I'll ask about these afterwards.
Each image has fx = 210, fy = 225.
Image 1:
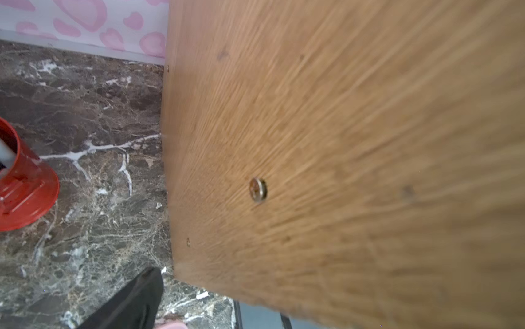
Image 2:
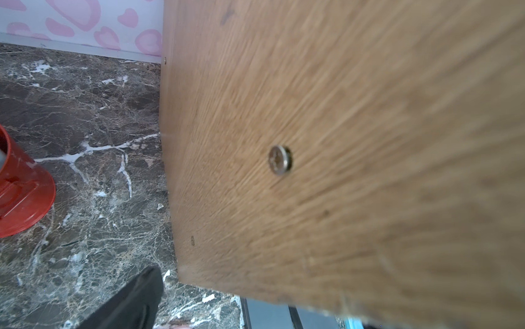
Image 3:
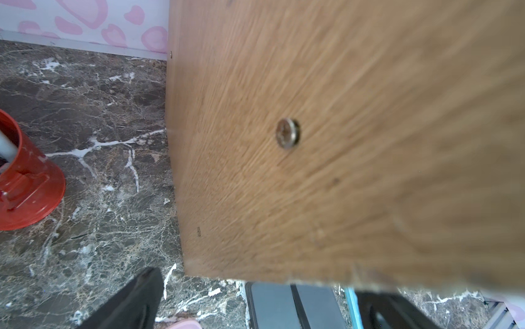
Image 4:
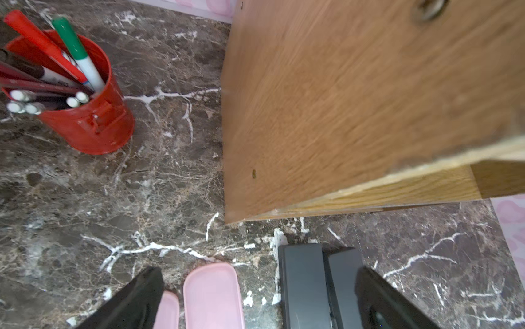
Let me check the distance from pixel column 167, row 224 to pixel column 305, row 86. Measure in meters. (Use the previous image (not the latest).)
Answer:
Roughly 0.329 m
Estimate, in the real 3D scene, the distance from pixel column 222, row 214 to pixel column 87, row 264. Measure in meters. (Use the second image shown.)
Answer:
Roughly 0.276 m
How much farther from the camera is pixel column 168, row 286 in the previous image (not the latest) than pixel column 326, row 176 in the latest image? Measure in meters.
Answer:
0.196 m
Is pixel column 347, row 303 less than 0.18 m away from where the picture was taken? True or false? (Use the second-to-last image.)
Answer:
False
